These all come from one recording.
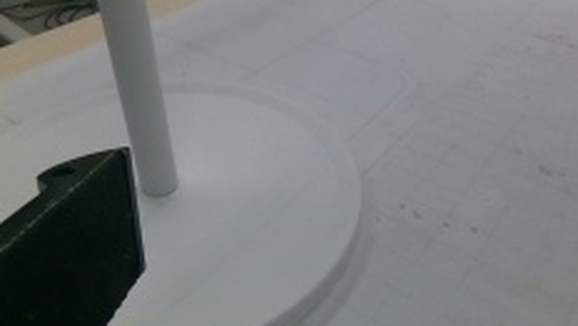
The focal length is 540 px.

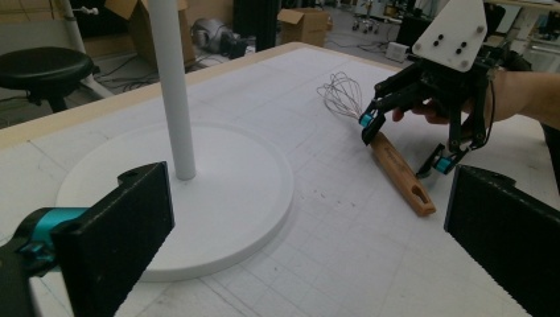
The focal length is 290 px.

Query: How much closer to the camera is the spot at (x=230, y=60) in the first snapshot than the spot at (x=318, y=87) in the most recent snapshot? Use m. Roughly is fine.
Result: 0.11
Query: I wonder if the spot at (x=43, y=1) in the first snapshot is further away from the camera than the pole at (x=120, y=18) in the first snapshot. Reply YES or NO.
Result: YES.
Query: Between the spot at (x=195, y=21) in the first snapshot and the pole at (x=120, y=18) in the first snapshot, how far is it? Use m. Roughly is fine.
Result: 0.27
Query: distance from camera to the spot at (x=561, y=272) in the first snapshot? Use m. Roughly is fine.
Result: 0.25
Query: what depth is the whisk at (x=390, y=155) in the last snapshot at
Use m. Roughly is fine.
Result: 0.33
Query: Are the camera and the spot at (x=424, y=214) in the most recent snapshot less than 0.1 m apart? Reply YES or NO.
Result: NO.
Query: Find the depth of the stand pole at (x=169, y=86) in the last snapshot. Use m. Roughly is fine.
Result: 0.22
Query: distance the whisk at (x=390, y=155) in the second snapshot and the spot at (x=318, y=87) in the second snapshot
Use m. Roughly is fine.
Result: 0.25
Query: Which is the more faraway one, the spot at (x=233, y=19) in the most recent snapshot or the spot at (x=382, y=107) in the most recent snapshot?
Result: spot at (x=233, y=19) in the most recent snapshot
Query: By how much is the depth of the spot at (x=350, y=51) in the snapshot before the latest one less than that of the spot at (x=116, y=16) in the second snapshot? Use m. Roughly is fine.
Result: 1.69
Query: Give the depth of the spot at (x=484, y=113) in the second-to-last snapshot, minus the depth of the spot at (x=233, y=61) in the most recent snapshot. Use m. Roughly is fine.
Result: -0.25
